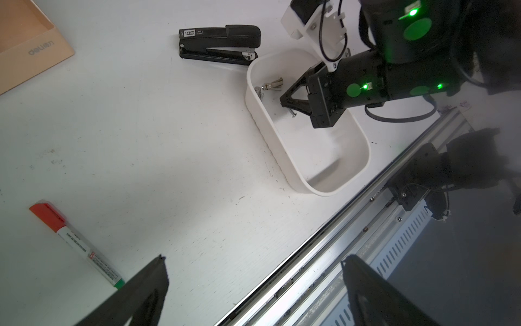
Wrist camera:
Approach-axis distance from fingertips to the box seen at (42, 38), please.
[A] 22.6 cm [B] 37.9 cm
A

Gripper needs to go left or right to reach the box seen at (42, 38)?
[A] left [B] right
A

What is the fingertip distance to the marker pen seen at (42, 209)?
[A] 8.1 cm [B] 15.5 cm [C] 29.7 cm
C

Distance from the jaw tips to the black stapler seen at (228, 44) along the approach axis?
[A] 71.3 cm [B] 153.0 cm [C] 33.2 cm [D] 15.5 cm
C

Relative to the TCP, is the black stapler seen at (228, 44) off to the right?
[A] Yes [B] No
B

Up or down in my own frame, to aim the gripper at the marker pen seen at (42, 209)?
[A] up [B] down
B

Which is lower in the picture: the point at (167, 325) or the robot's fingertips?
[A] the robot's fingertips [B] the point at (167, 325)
B

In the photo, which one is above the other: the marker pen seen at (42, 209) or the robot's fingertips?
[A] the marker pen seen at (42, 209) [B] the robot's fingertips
A

